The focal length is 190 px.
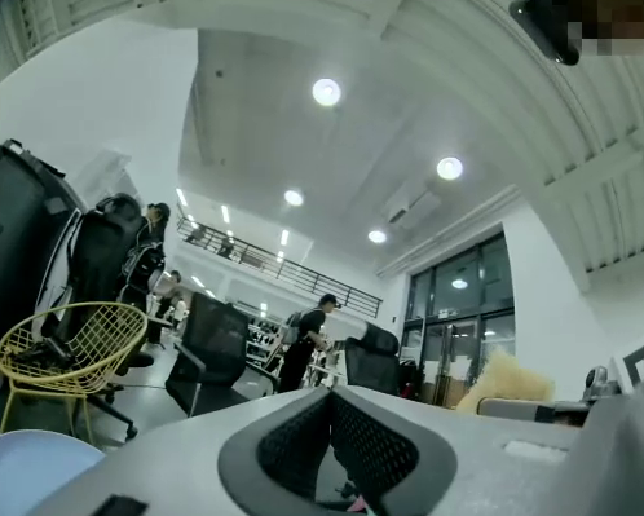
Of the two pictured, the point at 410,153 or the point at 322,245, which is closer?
the point at 410,153

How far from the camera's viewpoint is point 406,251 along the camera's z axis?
6066 mm

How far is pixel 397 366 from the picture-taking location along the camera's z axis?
113.4cm

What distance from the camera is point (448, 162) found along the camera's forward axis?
3.426m

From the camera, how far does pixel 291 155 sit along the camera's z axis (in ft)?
17.401

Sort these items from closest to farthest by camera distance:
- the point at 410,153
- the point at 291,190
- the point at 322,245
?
the point at 410,153 → the point at 291,190 → the point at 322,245

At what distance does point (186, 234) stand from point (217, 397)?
620.3 cm

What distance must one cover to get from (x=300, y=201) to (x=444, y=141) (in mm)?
3922

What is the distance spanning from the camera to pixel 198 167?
597.5cm

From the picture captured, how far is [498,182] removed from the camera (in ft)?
11.631

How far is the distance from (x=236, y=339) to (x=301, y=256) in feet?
17.668

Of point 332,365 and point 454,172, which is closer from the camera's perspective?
point 332,365

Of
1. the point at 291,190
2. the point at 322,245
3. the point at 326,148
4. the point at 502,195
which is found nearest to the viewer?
the point at 502,195

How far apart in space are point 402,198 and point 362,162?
140.7 centimetres

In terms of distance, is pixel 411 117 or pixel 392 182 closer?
pixel 411 117

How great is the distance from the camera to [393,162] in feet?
14.836

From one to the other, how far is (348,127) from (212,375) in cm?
520.9

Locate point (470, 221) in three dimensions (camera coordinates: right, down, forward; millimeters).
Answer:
(3427, -953, 3951)

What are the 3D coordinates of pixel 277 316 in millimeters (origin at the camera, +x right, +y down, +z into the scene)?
(-1377, 1755, 5727)

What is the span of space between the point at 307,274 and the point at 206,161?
16.956ft

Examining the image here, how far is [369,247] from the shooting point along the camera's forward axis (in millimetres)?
6723

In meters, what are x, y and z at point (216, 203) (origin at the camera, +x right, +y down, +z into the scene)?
(-3.518, -1.897, 6.214)

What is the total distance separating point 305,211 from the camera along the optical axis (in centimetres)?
665.2
